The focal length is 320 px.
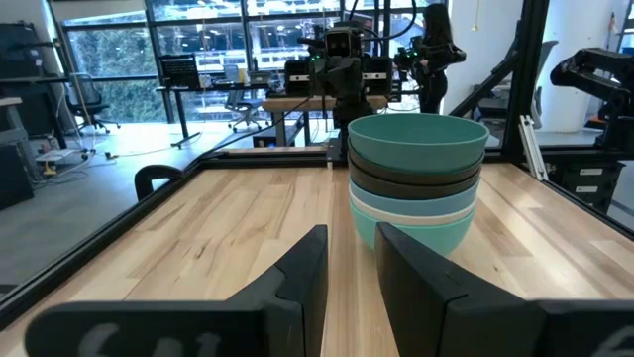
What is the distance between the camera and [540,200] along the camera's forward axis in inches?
21.43

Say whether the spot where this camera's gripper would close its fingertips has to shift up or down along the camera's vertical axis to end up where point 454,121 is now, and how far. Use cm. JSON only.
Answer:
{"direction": "up", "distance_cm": 9.3}

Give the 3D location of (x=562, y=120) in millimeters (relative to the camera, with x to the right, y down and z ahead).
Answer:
(3219, -814, 4227)

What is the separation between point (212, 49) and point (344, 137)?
4.346 meters

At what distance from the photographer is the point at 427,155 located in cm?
29.7

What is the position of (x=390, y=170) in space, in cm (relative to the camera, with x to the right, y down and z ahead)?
(6.9, -1.1, 31.5)

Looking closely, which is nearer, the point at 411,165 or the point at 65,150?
the point at 411,165

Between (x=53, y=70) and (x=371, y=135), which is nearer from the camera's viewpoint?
(x=371, y=135)

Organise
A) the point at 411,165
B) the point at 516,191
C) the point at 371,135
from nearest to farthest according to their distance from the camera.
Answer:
the point at 411,165
the point at 371,135
the point at 516,191

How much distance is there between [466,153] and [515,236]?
0.728 ft

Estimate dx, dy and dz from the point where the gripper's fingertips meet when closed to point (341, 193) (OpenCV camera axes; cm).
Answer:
(3.0, 0.4, 50.0)

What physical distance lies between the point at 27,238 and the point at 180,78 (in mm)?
2587

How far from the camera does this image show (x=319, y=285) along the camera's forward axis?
0.252 ft

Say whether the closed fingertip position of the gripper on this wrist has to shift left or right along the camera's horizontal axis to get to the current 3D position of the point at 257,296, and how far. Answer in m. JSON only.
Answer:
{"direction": "left", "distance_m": 0.022}

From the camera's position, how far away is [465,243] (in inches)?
17.09

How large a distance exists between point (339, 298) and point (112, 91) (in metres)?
5.650

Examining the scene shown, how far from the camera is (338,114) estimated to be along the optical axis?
0.693 m

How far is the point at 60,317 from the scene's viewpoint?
0.117ft

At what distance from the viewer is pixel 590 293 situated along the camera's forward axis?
13.18 inches

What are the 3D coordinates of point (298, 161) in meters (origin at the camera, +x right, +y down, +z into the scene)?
(-0.052, -0.049, 0.769)

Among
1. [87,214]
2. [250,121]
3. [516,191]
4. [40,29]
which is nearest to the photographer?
[516,191]

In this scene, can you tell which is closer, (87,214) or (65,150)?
(87,214)

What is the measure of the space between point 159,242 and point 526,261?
496 millimetres

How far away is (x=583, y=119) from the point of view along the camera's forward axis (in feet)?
13.841

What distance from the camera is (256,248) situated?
446 millimetres

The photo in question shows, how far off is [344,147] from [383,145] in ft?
1.496

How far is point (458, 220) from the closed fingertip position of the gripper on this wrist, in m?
0.257
